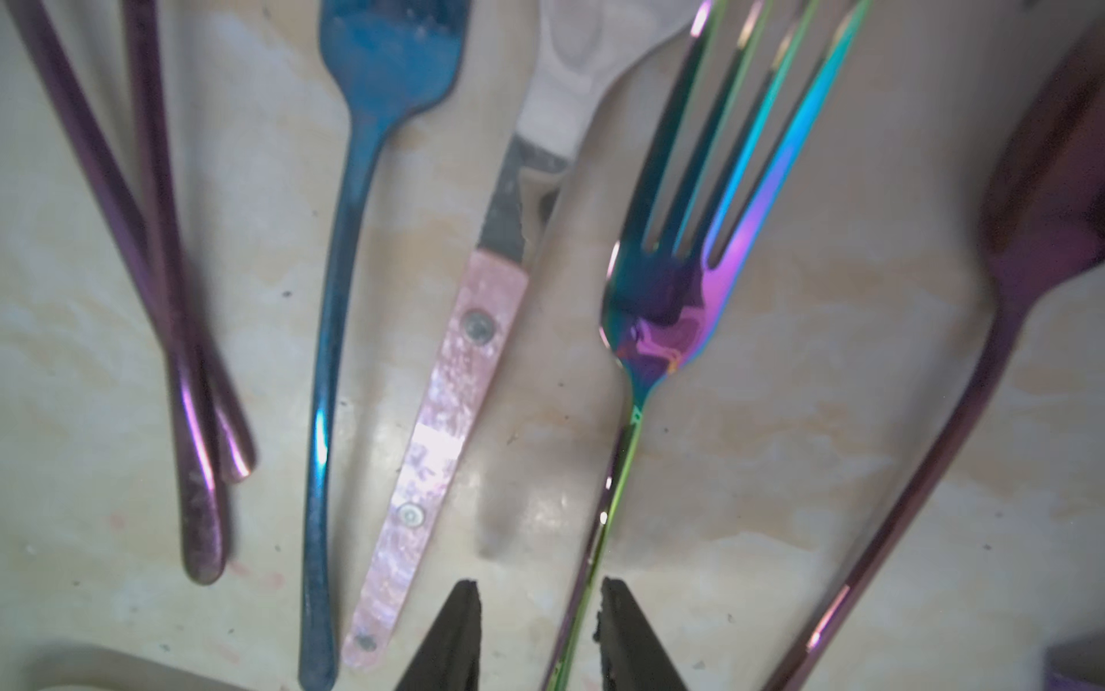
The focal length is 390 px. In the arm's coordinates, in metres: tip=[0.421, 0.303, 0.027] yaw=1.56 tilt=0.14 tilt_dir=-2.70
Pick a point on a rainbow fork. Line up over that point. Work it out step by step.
Rainbow fork: pixel (660, 311)
Going straight down, the gripper lands at: (568, 554)
Error right in the image ≈ 0.017 m
Error up in the image ≈ 0.060 m
Image right, in the arm's axes = (cos(yaw), sin(yaw)) = (cos(1.56), sin(1.56)) = (0.011, 1.000)
Image up, in the arm's axes = (-sin(yaw), cos(yaw)) = (-1.000, 0.011)
Move = error right × image right + error up × image up = 0.017 × (0.011, 1.000) + 0.060 × (-1.000, 0.011) = (-0.060, 0.018) m
Goal = tip + move = (0.421, 0.303) + (-0.060, 0.018) = (0.361, 0.321) m
Distance to move = √((-0.060)² + 0.018²) = 0.063 m
Lined up already (within 0.02 m)? 0.063 ≥ 0.02, so no
